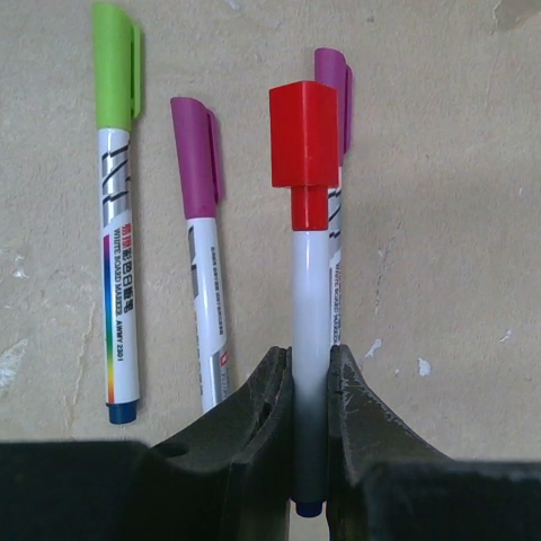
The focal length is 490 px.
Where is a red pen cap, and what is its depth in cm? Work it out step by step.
Position in the image: (303, 133)
Edges: (303, 81), (306, 230)
Span in the image = sqrt((306 - 303)^2 + (230 - 81)^2) = 149 px
True span ≈ 3.3 cm
Distance from the camera = focal length * true span / span in the image = 490 * 3.3 / 149 = 10.9 cm
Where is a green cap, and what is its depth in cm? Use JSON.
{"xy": [116, 68], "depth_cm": 16.2}
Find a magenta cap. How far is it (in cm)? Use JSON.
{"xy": [333, 70], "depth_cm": 17.4}
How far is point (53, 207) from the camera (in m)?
0.17
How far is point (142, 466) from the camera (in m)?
0.04
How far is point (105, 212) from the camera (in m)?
0.16
